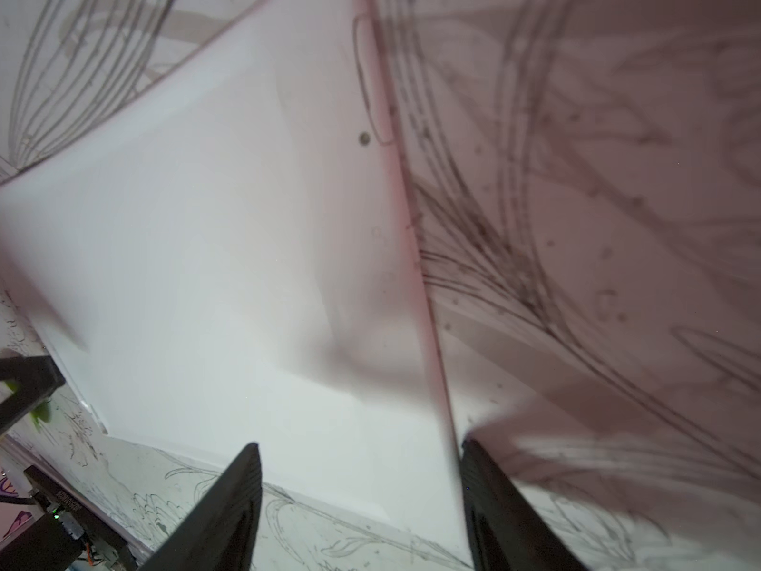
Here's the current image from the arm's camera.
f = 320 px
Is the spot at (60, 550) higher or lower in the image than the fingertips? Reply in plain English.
In the image, the spot at (60, 550) appears lower than the fingertips.

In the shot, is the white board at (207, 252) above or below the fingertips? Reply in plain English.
The white board at (207, 252) appears above the fingertips in the shot.

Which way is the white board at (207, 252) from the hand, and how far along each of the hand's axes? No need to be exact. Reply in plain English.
5 centimetres to the left, 5 centimetres up and 4 centimetres forward in the hand's frame.

